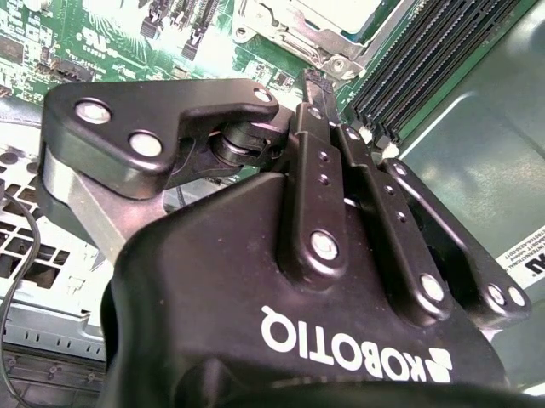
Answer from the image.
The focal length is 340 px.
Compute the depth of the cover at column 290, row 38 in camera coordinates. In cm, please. About 16.8 centimetres.
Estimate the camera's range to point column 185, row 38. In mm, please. About 172 millimetres.
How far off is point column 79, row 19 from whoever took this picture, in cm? About 16.6 centimetres.
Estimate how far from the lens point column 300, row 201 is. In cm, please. About 7.1 centimetres.
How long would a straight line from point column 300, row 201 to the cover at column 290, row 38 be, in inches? About 5.0 inches.
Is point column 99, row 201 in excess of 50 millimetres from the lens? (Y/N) Y.
